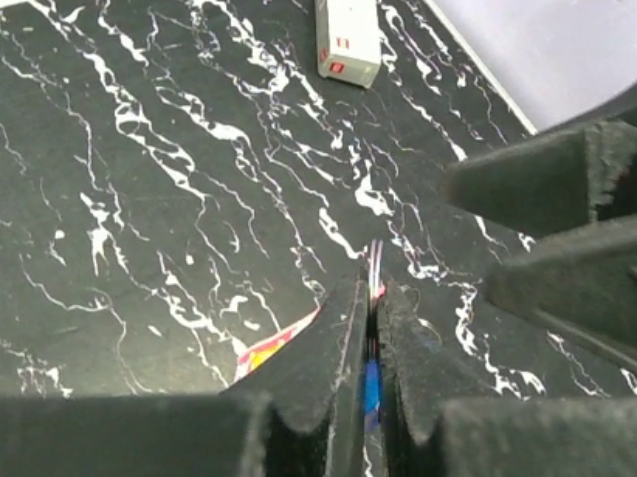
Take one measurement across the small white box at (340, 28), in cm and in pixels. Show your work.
Real span: about 6.1 cm
Edge pixels: (316, 29), (378, 27)
Span in the image = sqrt((378 - 316)^2 + (29 - 27)^2) = 62 px
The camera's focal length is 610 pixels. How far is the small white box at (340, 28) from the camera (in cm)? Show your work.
Depth = focal length * real span / span in the image = 610 * 6.1 / 62 = 60.0 cm
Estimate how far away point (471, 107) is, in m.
0.67
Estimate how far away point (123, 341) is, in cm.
41.3
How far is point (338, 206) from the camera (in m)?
0.54
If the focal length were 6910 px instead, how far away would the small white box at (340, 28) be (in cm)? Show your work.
Depth = focal length * real span / span in the image = 6910 * 6.1 / 62 = 679.9 cm
